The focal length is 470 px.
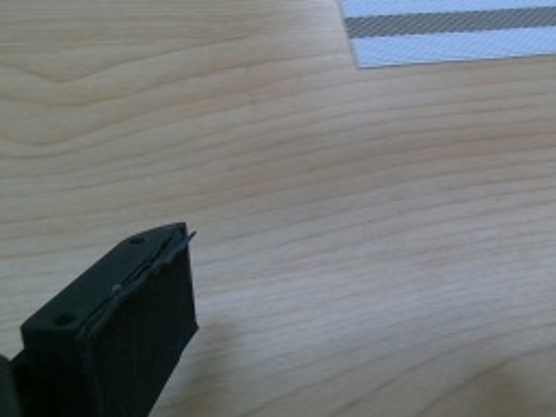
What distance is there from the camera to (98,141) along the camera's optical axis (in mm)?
145

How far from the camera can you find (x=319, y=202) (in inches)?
5.18

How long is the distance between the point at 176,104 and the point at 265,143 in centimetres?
3.1

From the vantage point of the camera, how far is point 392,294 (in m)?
0.117

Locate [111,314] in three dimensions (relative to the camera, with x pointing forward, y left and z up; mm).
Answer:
(68, 23, -15)

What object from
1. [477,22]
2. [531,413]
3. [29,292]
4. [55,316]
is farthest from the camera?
[477,22]

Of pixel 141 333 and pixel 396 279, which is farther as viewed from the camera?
pixel 396 279

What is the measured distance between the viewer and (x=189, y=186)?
13.6 centimetres

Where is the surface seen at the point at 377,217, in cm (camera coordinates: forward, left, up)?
(12.8, -2.8, -0.2)

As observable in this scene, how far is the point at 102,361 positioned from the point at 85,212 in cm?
7.4

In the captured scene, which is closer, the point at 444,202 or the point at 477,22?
the point at 444,202

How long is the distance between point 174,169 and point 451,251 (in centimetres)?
8.1

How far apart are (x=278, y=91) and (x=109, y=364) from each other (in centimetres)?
10.5

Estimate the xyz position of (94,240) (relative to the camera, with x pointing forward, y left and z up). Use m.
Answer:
(0.129, 0.046, -0.008)

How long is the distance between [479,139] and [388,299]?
2.43 inches

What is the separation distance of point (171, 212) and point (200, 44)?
65mm

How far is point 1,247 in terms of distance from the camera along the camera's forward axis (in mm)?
129

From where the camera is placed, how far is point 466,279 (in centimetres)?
11.8

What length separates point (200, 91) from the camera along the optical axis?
0.153 m

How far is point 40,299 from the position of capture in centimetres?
12.2

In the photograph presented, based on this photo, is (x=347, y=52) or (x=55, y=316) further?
(x=347, y=52)

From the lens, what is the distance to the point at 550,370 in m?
0.105

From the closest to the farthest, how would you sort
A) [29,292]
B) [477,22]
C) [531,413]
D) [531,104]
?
[531,413]
[29,292]
[531,104]
[477,22]
